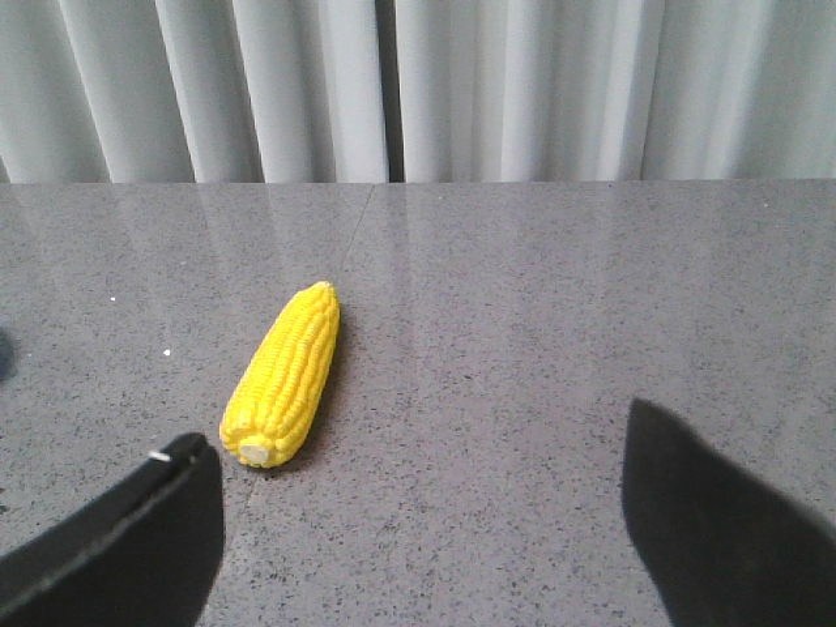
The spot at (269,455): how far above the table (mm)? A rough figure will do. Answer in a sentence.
Relative to the table, the height of the spot at (269,455) is 19 millimeters.

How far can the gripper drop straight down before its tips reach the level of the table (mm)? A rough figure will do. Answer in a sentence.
The fingertips are 202 millimeters off the table.

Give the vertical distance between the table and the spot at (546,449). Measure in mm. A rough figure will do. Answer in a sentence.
Measured up from the table, the spot at (546,449) is at 0 millimeters.

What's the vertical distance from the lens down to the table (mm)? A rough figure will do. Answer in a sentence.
The camera is 292 millimeters above the table.

